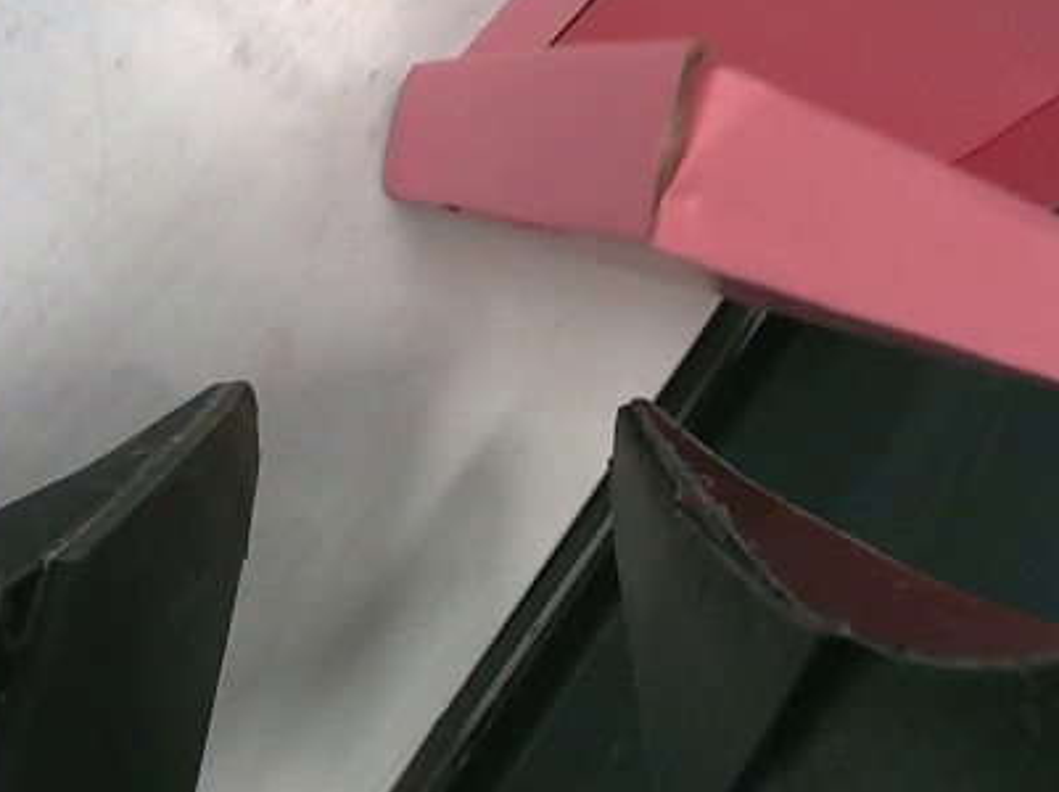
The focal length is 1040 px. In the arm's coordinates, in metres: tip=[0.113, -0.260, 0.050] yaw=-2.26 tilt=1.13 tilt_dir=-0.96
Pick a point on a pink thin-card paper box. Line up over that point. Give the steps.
Pink thin-card paper box: at (870, 48)
Spot straight below the gripper: (333, 425)
Offset right in the image ≈ 0.082 m
Offset up in the image ≈ 0.070 m
Image right, in the arm's axes = (cos(yaw), sin(yaw)) = (cos(-2.26), sin(-2.26)) = (-0.636, -0.772)
Image up, in the arm's axes = (-sin(yaw), cos(yaw)) = (0.772, -0.636)
Move = offset right × image right + offset up × image up = 0.082 × (-0.636, -0.772) + 0.070 × (0.772, -0.636) = (0.002, -0.108) m
Goal = tip + move = (0.113, -0.260) + (0.002, -0.108) = (0.115, -0.368) m
Length of the move = √(0.002² + (-0.108)²) = 0.108 m
Already lined up (within 0.02 m)? 0.108 ≥ 0.02, so no
